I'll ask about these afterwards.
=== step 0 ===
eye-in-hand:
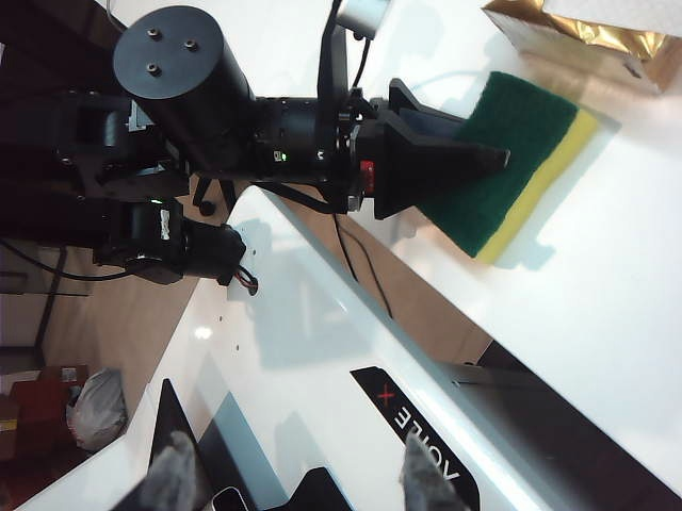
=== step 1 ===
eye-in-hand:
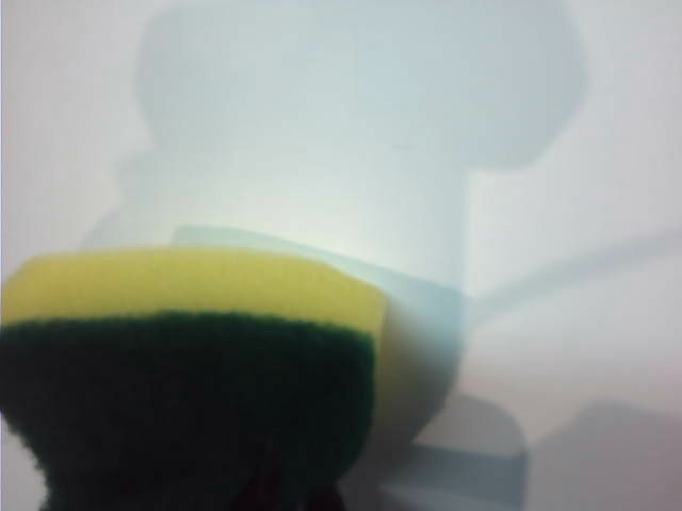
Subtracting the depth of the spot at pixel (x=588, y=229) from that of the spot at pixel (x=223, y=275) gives 31 mm.
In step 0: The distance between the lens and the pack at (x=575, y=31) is 238 mm.
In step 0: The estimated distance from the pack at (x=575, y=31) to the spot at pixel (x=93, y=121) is 260 mm.
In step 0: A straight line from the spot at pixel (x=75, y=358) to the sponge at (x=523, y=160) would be 4075 mm long.
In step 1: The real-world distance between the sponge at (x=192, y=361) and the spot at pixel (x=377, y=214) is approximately 51 mm.
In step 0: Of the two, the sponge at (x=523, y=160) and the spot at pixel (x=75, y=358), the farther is the spot at pixel (x=75, y=358).
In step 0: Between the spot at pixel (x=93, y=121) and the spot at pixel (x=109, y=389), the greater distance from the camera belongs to the spot at pixel (x=109, y=389).
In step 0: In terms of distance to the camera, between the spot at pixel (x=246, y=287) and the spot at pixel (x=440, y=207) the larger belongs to the spot at pixel (x=246, y=287).
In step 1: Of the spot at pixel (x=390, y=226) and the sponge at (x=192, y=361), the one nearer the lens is the spot at pixel (x=390, y=226).
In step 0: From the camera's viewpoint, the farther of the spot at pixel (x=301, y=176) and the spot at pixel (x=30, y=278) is the spot at pixel (x=30, y=278).
